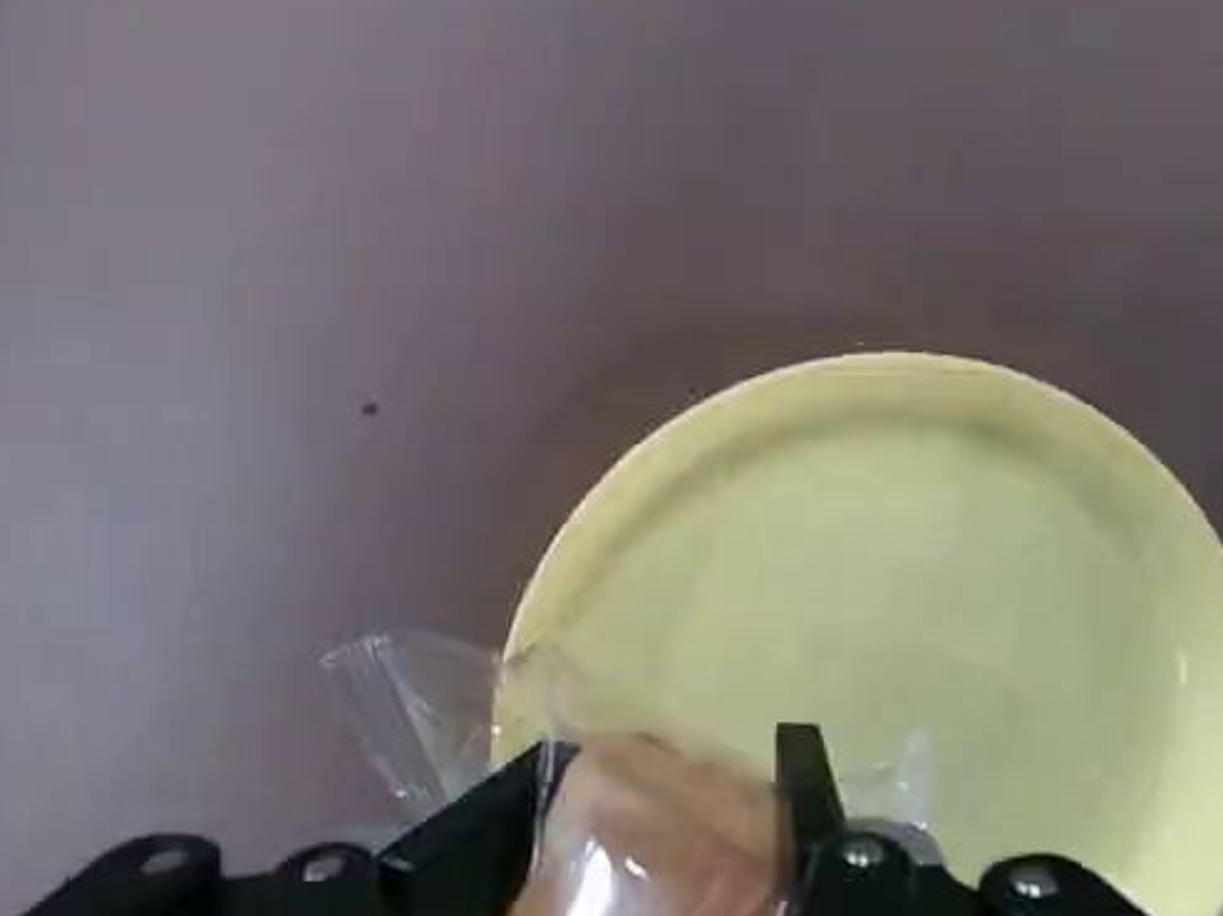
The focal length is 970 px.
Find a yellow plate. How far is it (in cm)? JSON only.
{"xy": [869, 544], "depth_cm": 23.8}
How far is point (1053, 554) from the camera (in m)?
0.240
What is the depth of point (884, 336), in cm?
24.0
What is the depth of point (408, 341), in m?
0.232
